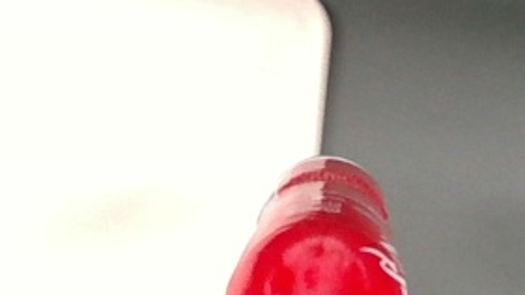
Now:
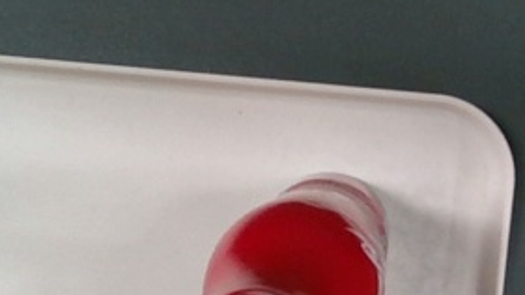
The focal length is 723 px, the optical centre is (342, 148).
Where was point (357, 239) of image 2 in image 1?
moved
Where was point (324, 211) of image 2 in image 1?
moved
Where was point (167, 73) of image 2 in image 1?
out of view
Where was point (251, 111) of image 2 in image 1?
out of view
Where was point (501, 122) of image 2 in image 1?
out of view
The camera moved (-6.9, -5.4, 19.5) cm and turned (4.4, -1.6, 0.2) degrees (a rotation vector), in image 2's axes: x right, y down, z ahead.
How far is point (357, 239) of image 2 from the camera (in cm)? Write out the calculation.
Match in image 1: it moved, so can't triangulate
Estimated depth ≈ 20.4 cm
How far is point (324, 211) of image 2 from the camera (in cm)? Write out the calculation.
Match in image 1: it moved, so can't triangulate
Estimated depth ≈ 20.6 cm
